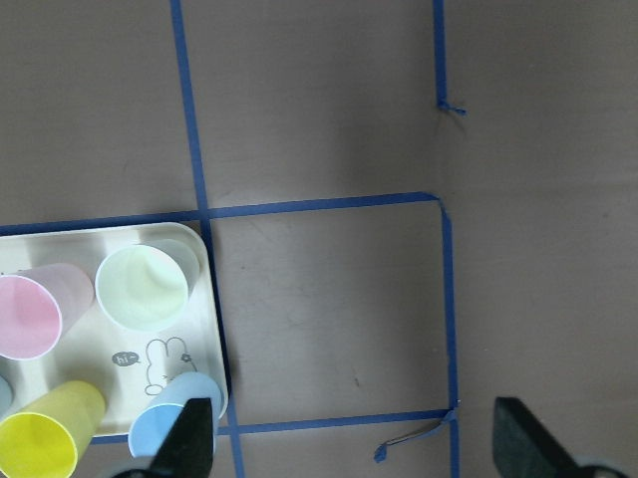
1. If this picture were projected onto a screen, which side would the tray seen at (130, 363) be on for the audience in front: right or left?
left
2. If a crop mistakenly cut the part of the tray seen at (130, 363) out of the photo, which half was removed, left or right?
left
